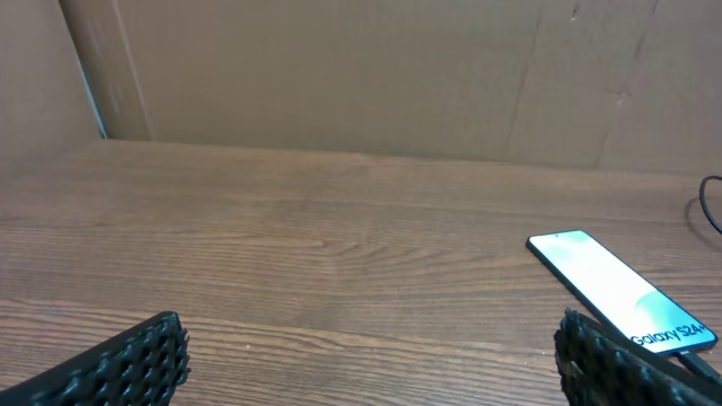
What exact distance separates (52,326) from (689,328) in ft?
1.72

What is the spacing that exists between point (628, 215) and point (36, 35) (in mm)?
919

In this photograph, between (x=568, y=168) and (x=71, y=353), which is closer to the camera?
(x=71, y=353)

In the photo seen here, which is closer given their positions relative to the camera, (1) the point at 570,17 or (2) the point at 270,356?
(2) the point at 270,356

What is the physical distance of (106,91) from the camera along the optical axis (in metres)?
0.68

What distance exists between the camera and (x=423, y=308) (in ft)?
1.07

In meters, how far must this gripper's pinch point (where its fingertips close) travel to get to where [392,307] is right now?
0.24

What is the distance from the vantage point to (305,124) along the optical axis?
63.8 cm

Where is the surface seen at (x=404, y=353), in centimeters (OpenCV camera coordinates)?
(3.3, 11.6, 28.4)

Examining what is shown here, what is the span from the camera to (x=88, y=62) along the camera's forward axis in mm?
653

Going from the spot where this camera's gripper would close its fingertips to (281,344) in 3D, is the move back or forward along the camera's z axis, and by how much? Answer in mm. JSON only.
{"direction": "forward", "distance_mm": 193}

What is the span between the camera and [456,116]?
589 millimetres

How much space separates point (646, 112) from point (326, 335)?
0.58m

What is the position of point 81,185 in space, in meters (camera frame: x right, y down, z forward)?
(-0.395, -0.026, 0.512)

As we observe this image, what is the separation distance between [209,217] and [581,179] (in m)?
0.54

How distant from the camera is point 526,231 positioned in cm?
43.1

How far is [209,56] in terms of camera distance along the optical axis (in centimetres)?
61.1

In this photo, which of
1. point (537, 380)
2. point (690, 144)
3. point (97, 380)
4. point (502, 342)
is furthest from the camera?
point (690, 144)

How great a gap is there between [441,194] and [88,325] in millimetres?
411

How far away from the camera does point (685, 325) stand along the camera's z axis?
30.2 cm

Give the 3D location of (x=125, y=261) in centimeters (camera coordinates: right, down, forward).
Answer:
(-24.0, 5.8, 37.0)

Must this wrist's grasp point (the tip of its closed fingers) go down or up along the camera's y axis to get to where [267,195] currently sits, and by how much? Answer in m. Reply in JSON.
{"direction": "up", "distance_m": 0.045}

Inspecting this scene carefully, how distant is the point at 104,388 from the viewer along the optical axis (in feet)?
0.22

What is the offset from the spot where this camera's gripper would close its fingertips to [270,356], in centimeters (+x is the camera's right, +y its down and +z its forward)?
(-6.9, 8.3, 18.3)

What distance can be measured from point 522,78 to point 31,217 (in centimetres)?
68.1

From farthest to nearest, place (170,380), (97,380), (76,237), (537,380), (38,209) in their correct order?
(38,209)
(76,237)
(537,380)
(170,380)
(97,380)

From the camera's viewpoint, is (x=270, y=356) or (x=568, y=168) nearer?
(x=270, y=356)
